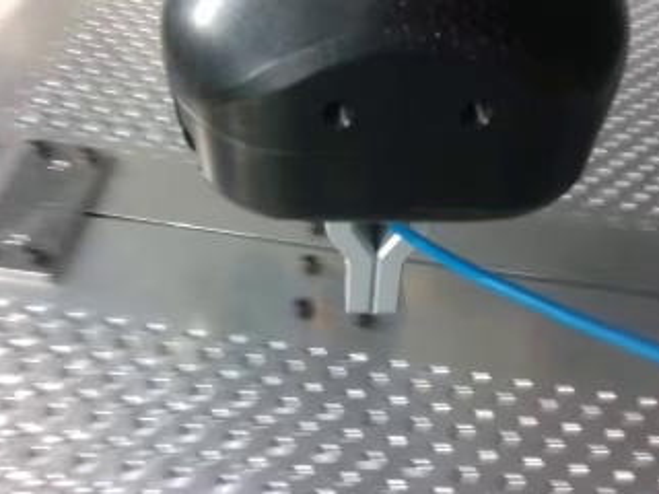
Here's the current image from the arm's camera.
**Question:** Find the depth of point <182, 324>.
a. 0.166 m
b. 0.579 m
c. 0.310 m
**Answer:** c

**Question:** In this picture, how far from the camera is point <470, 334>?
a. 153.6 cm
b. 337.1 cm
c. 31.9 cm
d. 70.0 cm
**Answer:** c

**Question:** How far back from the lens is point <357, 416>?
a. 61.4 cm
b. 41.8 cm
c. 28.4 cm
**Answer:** c

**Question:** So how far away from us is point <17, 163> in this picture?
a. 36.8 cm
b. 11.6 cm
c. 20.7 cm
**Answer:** a

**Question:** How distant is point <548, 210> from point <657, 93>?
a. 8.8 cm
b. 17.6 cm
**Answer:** b

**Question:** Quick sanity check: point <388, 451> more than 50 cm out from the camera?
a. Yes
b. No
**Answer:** b

